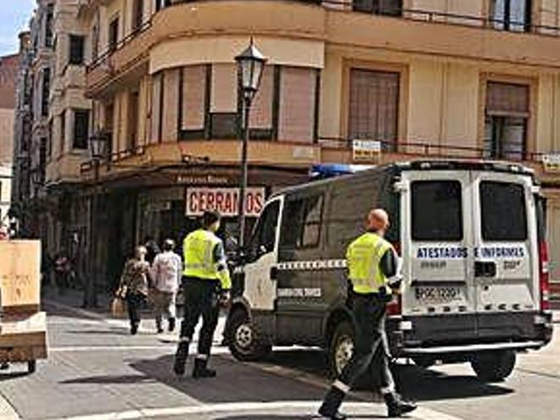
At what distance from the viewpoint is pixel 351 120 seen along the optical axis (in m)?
29.9

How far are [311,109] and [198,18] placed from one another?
12.2 feet

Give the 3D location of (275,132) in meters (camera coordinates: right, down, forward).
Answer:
(-0.12, -1.98, 28.08)

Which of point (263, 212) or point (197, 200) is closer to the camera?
point (263, 212)

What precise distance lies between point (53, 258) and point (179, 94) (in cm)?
1664

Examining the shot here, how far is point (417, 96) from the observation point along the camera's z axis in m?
30.3

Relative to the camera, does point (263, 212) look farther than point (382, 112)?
No

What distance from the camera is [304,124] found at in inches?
1115

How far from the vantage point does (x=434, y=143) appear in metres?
30.5

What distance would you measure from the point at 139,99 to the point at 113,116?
4.36m

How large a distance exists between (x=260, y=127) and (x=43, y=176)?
25.6 metres

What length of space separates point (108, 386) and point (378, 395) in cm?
296

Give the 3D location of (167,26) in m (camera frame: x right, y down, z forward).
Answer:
(-2.97, -4.85, 28.96)

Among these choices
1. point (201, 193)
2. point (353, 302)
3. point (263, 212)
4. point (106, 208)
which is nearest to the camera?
point (353, 302)

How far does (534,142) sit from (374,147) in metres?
5.51

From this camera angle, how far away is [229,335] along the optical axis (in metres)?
15.3

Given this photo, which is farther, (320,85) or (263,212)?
(320,85)

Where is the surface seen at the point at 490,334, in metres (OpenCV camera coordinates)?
(2.26, 1.34, 11.84)

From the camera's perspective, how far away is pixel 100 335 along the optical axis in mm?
19177

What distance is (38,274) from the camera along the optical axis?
42.4ft

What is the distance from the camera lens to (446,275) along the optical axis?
11.7 m

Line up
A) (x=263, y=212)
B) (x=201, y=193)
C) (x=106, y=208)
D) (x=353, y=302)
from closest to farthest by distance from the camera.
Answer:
(x=353, y=302), (x=263, y=212), (x=201, y=193), (x=106, y=208)

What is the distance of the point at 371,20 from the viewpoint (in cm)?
2919
